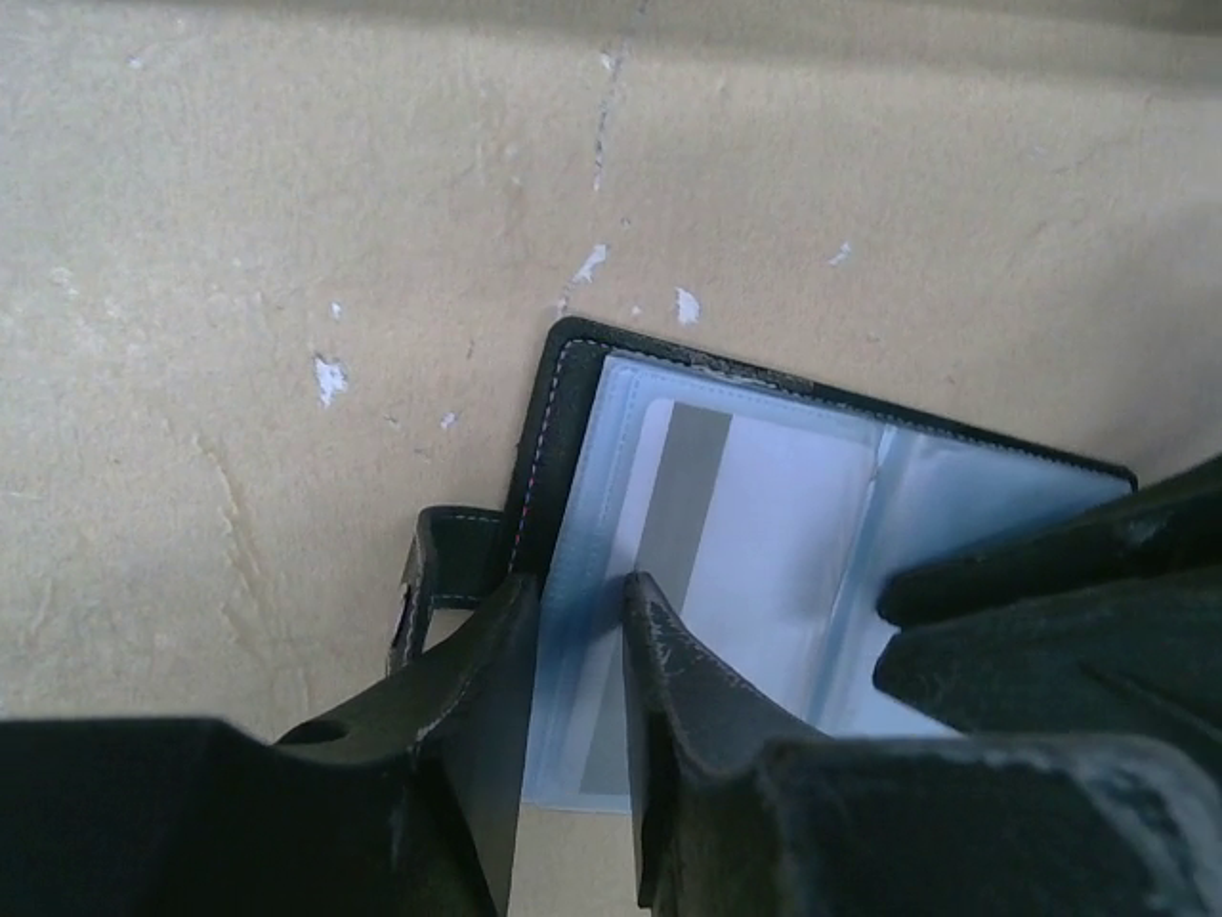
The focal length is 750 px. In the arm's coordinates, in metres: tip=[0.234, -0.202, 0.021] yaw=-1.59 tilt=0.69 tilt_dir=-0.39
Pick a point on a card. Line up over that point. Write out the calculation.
Card: pixel (697, 497)
Where the gripper would land: (571, 578)
Error right in the picture ~ 0.028 m
Error up in the picture ~ 0.017 m
Picture right, in the arm's axes = (cos(yaw), sin(yaw)) = (cos(-1.59), sin(-1.59)) = (-0.019, -1.000)
Picture up, in the arm's axes = (-sin(yaw), cos(yaw)) = (1.000, -0.019)
Move = error right * picture right + error up * picture up = 0.028 * (-0.019, -1.000) + 0.017 * (1.000, -0.019) = (0.016, -0.028) m
New position = tip + move = (0.234, -0.202) + (0.016, -0.028) = (0.250, -0.230) m
Distance to move = sqrt(0.016**2 + (-0.028)**2) = 0.032 m
Lined up to begin with (within 0.02 m)? 0.032 >= 0.02, so no
